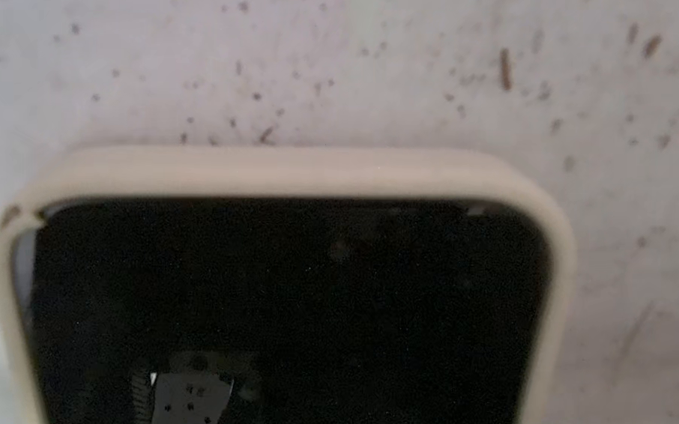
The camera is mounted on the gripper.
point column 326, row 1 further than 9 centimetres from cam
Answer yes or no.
no
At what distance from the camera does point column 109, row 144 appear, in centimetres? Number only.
6.7
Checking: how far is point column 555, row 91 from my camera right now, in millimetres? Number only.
71
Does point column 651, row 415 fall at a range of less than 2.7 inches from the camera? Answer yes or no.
no
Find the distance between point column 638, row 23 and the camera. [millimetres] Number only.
69
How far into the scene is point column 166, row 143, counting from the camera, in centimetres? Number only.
6.8
